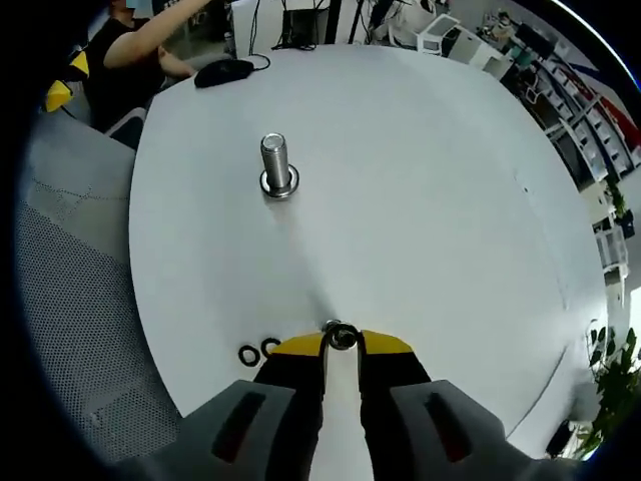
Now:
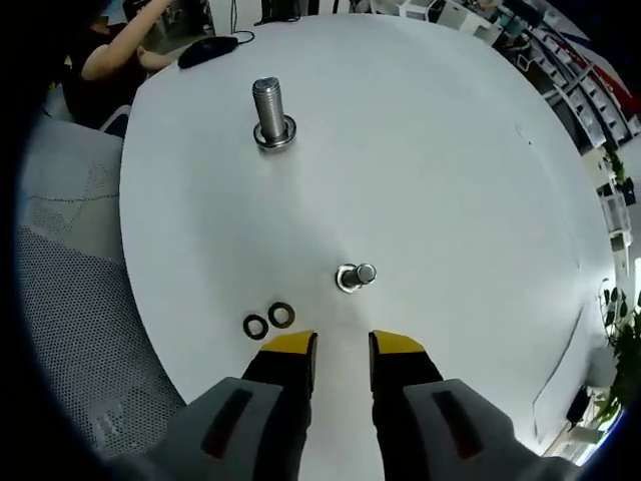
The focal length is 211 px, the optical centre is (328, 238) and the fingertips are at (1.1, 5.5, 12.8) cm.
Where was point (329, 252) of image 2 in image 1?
[320, 300]
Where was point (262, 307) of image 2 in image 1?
[256, 340]
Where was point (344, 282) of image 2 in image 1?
[329, 328]
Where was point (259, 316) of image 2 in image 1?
[253, 347]
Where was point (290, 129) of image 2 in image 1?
[294, 180]
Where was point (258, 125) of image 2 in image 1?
[264, 173]
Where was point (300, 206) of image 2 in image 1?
[298, 256]
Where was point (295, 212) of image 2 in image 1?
[293, 261]
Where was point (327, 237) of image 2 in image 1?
[321, 284]
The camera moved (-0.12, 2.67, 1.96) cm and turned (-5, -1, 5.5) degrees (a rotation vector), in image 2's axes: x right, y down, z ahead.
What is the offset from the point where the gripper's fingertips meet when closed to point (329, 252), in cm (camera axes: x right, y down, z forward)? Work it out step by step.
In image 1: (320, 300)
Lens distortion: too large to triangulate
Depth ≈ 15.7 cm
Right of the camera = (x − centre x) × depth ÷ focal length = (329 − 328) × 15.7 ÷ 211 = 0.1 cm
Down from the camera = (y − centre y) × depth ÷ focal length = (252 − 238) × 15.7 ÷ 211 = 1.0 cm
From the fingertips = (right, down, depth) − fingertips = (0.1, 1.0, 15.7) − (1.1, 5.5, 12.8) = (-1.0, -4.5, 2.9) cm
Would the fingertips close on that exact spot? no
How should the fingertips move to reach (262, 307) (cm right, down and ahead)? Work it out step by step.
In image 1: (256, 340)
Lens distortion: too large to triangulate
Depth ≈ 14.5 cm
Right of the camera ≈ -4.8 cm
Down from the camera ≈ 5.1 cm
From the fingertips = (right, down, depth) − fingertips = (-4.8, 5.1, 14.5) − (1.1, 5.5, 12.8) = (-5.9, -0.4, 1.7) cm
Would the fingertips close on that exact spot? no
